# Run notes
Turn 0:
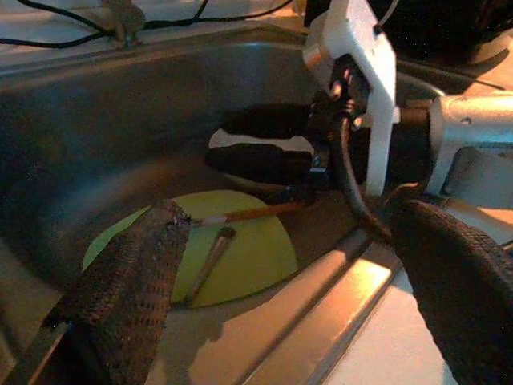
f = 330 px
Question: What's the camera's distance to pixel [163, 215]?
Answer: 8.7cm.

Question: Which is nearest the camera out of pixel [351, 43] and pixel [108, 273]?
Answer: Pixel [108, 273].

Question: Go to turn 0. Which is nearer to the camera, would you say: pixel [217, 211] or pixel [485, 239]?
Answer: Pixel [485, 239].

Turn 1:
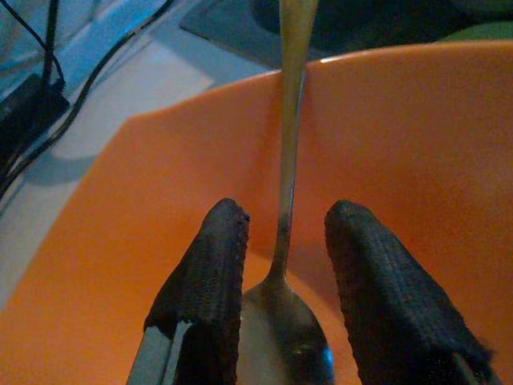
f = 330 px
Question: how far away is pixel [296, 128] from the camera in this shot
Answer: 10.8cm.

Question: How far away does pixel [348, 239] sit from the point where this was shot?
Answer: 8.0cm.

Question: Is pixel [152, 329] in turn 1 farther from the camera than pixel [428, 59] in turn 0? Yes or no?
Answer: No.

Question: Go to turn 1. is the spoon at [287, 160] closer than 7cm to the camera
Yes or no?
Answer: No.

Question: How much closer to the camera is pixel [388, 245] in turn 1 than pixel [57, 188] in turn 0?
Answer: 29.6cm.

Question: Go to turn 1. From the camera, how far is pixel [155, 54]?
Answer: 34.5cm.

